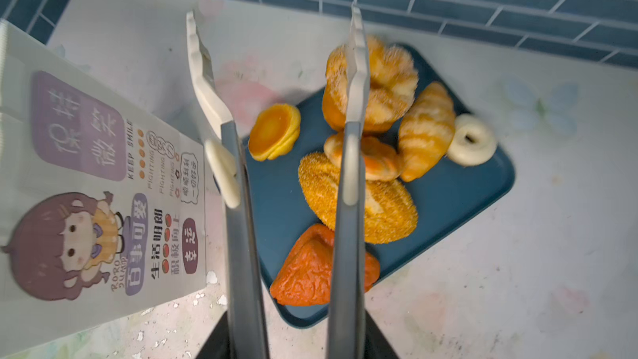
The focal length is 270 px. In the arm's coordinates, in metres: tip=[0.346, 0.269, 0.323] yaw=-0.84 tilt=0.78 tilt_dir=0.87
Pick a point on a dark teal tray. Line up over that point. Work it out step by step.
Dark teal tray: at (453, 192)
Where the gripper would land: (289, 323)
Gap right in the picture ≈ 0.198 m
Gap up in the picture ≈ 0.106 m
Picture right, in the arm's axes = (cos(yaw), sin(yaw)) = (cos(-0.84), sin(-0.84)) = (0.667, -0.745)
Picture up, in the arm's axes = (-sin(yaw), cos(yaw)) = (0.745, 0.667)
Move = gap right × picture right + gap up × picture up = 0.198 × (0.667, -0.745) + 0.106 × (0.745, 0.667) = (0.211, -0.077) m
Goal = tip + move = (0.346, 0.269) + (0.211, -0.077) = (0.557, 0.192) m
Length of the move = √(0.211² + (-0.077)²) = 0.225 m
Lined up before the move (within 0.02 m)? 0.225 ≥ 0.02, so no
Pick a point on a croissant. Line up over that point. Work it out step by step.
Croissant: at (426, 130)
Where the gripper would land: (289, 323)
Gap right in the picture ≈ 0.150 m
Gap up in the picture ≈ 0.170 m
Picture right, in the arm's axes = (cos(yaw), sin(yaw)) = (cos(-0.84), sin(-0.84)) = (0.667, -0.745)
Picture up, in the arm's axes = (-sin(yaw), cos(yaw)) = (0.745, 0.667)
Move = gap right × picture right + gap up × picture up = 0.150 × (0.667, -0.745) + 0.170 × (0.745, 0.667) = (0.227, 0.002) m
Goal = tip + move = (0.346, 0.269) + (0.227, 0.002) = (0.573, 0.271) m
Length of the move = √(0.227² + 0.002²) = 0.227 m
Lined up before the move (within 0.02 m)? 0.227 ≥ 0.02, so no
